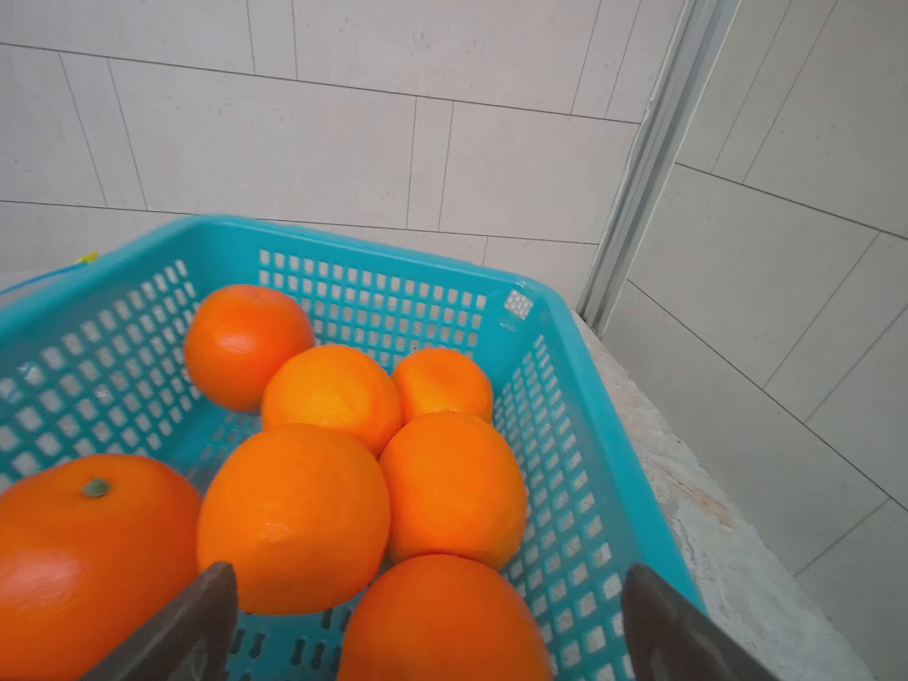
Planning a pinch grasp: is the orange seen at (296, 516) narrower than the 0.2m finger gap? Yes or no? yes
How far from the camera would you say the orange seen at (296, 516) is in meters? 0.138
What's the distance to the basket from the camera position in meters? 0.181
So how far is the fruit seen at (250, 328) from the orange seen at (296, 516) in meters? 0.118
